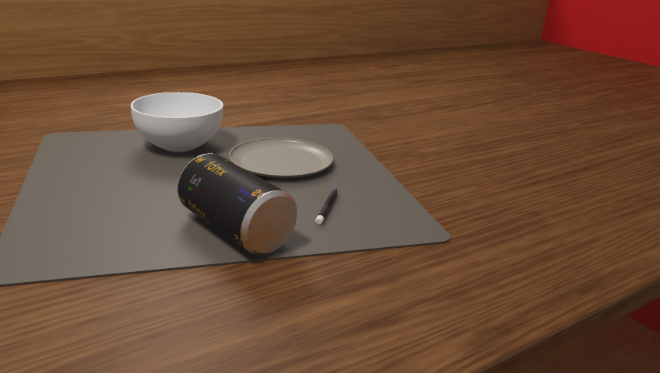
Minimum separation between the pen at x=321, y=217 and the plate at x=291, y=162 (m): 0.042m
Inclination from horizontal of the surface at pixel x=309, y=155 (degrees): 2 deg
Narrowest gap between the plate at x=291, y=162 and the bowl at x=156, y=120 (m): 0.032m
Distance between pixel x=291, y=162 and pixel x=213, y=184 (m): 0.221m
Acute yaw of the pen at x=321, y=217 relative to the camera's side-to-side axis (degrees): 77 deg
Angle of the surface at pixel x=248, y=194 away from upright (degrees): 62 deg
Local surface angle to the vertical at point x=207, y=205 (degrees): 8 deg
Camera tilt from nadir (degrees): 66 deg
